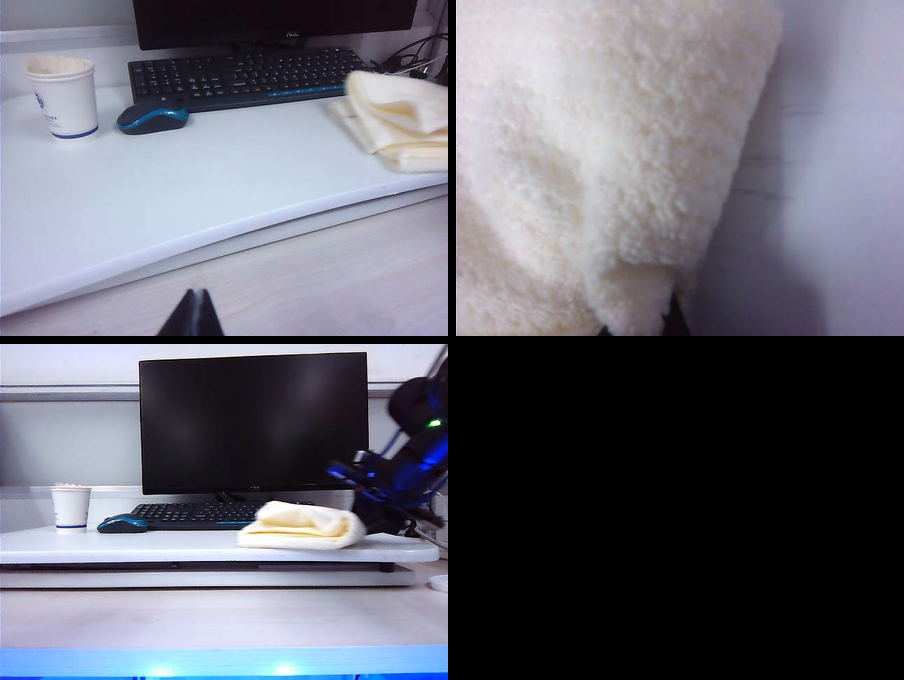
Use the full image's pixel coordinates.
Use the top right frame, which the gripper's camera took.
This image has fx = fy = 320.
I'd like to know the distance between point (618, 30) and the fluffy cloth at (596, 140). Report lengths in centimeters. 3.4 centimeters
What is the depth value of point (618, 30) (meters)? 0.097 meters
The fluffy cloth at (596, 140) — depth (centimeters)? 9.7 centimeters
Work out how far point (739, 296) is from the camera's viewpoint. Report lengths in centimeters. 9.4 centimeters
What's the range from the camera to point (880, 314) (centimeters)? 7.8 centimeters
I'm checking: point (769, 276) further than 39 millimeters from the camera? Yes
